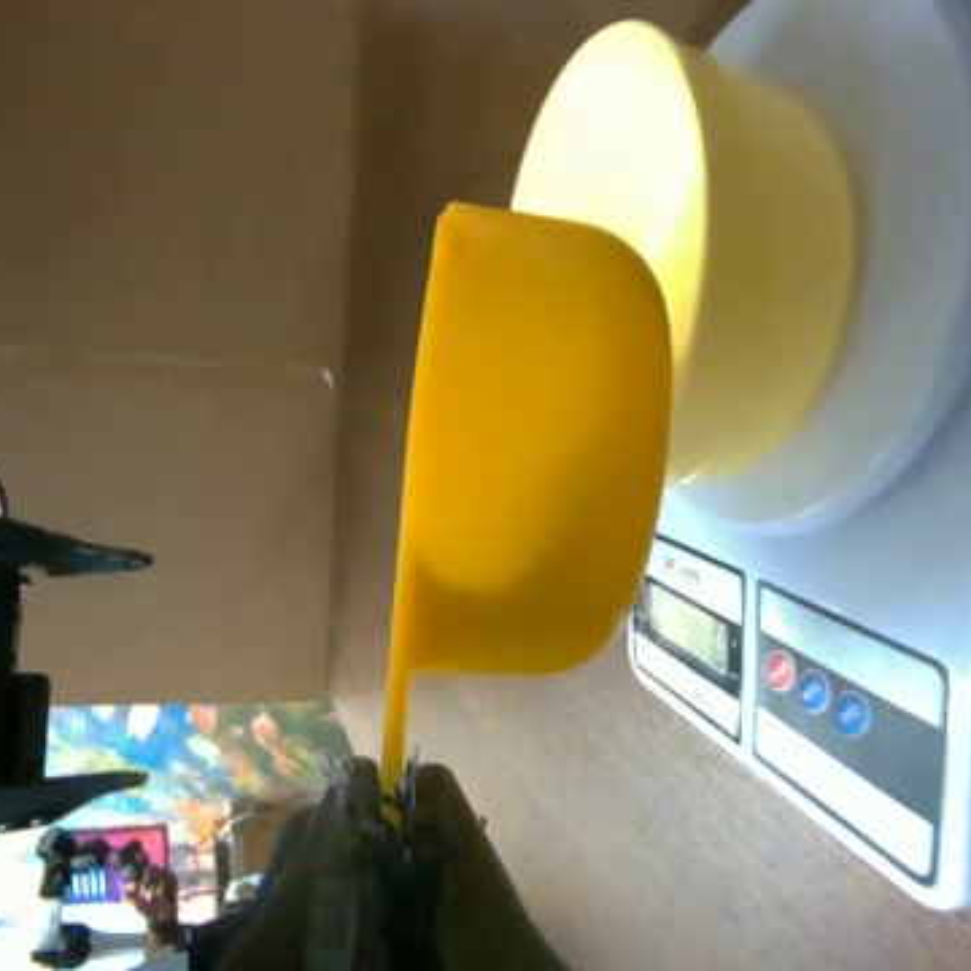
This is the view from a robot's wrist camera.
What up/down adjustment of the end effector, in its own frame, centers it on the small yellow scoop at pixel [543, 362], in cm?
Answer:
up by 3.9 centimetres
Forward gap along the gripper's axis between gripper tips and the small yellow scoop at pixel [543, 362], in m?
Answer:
approximately 0.036 metres
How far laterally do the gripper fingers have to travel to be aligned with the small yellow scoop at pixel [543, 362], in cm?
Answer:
right by 1.7 centimetres
